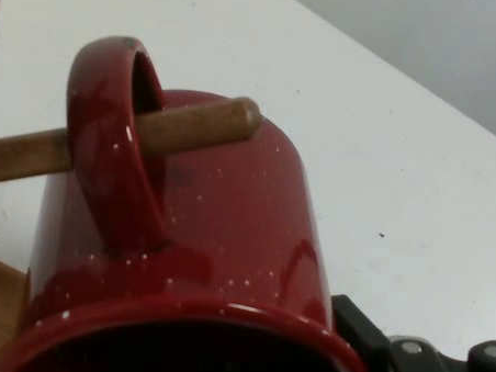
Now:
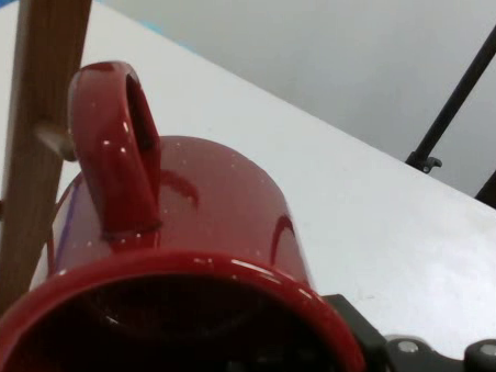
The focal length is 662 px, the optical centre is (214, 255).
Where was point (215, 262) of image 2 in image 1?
moved
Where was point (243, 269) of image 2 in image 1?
moved
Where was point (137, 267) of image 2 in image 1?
moved
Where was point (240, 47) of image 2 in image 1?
[332, 12]
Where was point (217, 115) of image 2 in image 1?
[308, 74]
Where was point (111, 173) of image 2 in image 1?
moved
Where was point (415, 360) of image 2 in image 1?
on the gripper
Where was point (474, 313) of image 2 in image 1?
out of view
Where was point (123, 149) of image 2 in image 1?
moved
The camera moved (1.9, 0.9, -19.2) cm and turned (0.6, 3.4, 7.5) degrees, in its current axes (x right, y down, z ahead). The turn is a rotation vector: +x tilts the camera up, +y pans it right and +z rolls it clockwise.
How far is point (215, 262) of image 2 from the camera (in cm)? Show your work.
In image 1: it moved, so can't triangulate
Estimated depth ≈ 13.1 cm
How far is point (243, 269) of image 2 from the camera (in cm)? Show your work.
In image 1: it moved, so can't triangulate
Estimated depth ≈ 13.2 cm
